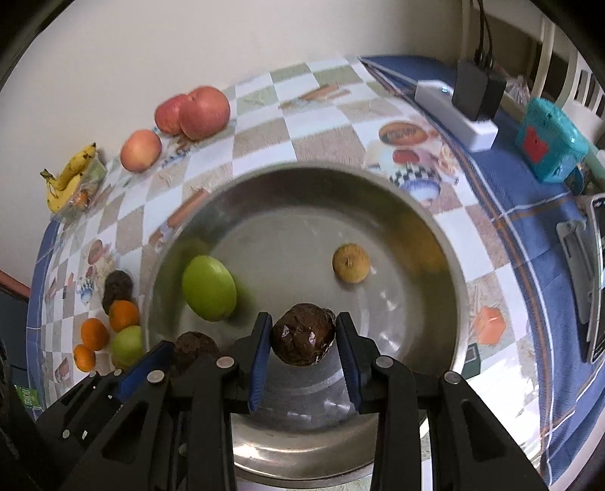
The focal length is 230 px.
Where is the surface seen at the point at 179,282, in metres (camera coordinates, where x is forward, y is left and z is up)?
(0.182, 0.106, -0.020)

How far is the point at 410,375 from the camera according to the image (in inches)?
2.67

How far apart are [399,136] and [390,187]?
0.304 ft

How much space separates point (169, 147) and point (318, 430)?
1.388 feet

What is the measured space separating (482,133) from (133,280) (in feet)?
1.374

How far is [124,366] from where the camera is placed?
0.531 ft

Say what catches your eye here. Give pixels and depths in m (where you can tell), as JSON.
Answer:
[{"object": "phone", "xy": [598, 276]}, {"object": "white power strip", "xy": [456, 117], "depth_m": 0.178}, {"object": "black adapter", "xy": [478, 93]}, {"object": "teal box", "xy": [548, 149]}]

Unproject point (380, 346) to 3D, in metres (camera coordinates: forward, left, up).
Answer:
(0.144, -0.054, -0.059)

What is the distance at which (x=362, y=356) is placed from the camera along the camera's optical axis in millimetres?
84

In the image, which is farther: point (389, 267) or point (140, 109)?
point (140, 109)

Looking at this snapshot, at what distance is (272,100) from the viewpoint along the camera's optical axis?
0.286 metres

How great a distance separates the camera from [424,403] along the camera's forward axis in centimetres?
6.4

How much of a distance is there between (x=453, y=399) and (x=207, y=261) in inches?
6.51

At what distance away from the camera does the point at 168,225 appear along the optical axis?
226 millimetres

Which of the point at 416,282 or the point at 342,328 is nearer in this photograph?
the point at 342,328

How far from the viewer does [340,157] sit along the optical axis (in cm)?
20.1

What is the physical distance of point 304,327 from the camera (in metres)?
0.108

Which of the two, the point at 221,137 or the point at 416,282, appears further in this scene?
the point at 221,137
